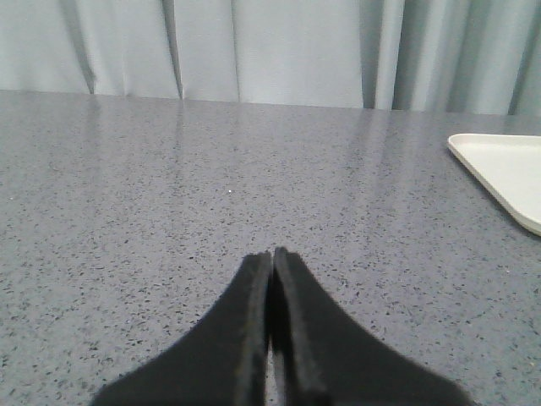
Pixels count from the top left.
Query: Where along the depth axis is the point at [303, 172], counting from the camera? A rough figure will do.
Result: 39 centimeters
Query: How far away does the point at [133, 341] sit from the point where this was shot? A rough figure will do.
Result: 20 centimeters
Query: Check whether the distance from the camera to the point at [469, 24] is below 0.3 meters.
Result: no
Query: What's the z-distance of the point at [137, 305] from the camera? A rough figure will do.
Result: 22 centimeters
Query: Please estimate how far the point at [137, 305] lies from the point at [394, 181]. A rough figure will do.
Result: 25 centimeters
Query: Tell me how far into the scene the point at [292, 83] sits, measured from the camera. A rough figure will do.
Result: 62 centimeters
